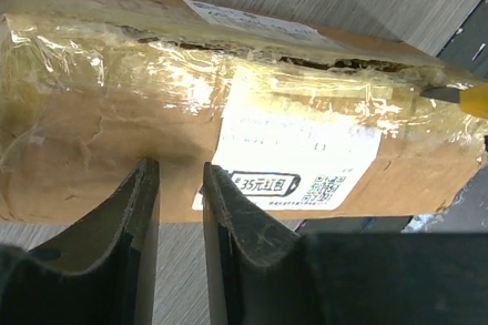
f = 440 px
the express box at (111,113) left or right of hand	Left.
